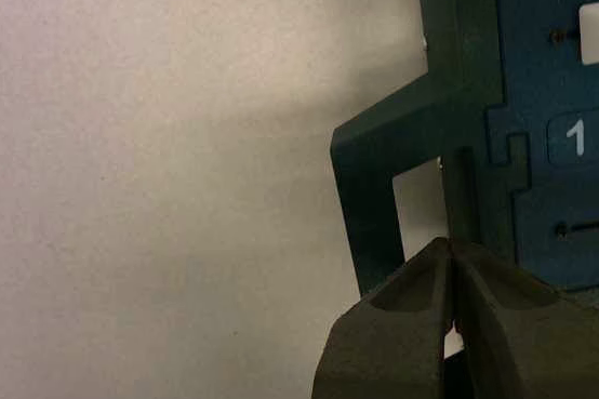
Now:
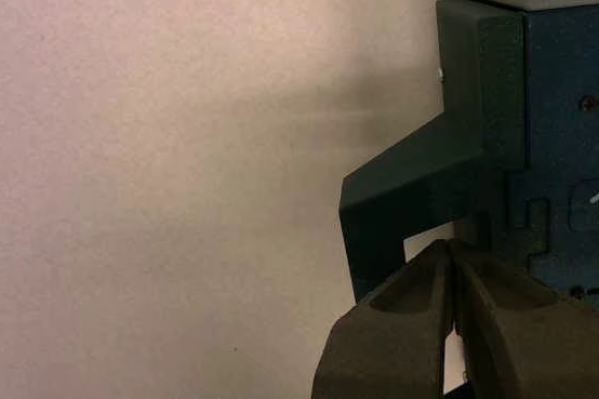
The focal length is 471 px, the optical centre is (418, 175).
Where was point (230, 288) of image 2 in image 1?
[229, 268]
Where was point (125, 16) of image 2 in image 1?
[125, 0]
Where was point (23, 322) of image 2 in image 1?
[24, 310]
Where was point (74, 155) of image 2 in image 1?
[75, 137]
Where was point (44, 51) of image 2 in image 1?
[47, 36]
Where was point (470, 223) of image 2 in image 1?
[456, 165]
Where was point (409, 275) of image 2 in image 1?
on the gripper
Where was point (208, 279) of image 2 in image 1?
[206, 260]
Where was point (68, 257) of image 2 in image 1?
[70, 242]
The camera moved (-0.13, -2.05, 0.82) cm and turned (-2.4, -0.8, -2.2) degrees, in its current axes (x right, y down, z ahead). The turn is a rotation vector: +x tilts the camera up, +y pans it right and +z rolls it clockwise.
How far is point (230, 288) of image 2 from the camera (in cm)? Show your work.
Same point in image 1: (229, 268)
Lens distortion: small
Without the rotation = (229, 268) rotated by (2.4, 0.8, 2.2) degrees = (235, 240)
Shift in y = 240 - 288 = -48 px
Pixels from centre = 240 - 175 = 65 px
Depth = (focal length · move down - pixels from centre · move ahead) / shift = (471 · (-2.05) - 65 · 0.82) / (-48) = (-965.55 - 53.3) / (-48) = -1018.85 / (-48) = 21.2 cm
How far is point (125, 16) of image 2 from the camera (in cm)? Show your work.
Same point in image 1: (125, 0)
Lens distortion: small
Without the rotation = (125, 0) rotated by (2.4, 0.8, 2.2) degrees = (136, -32)
Shift in y = -32 - 16 = -48 px
Pixels from centre = -32 - 175 = -207 px
Depth = (focal length · move down - pixels from centre · move ahead) / shift = (471 · (-2.05) - (-207) · 0.82) / (-48) = (-965.55 - (-169.74)) / (-48) = -795.81 / (-48) = 16.6 cm
